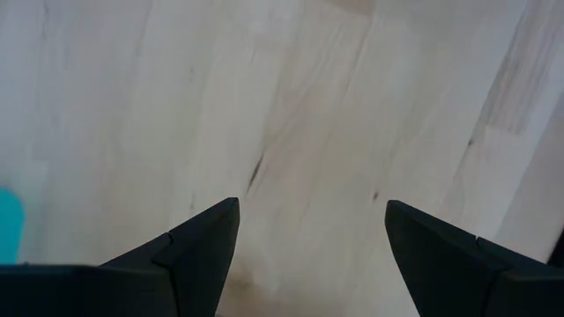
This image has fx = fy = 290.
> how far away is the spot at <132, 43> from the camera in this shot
192 mm
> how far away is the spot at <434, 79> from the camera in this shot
194 mm
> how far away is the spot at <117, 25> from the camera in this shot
191 mm
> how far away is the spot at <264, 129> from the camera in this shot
200 mm
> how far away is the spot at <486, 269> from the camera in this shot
59 mm
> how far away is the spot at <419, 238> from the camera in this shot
82 mm
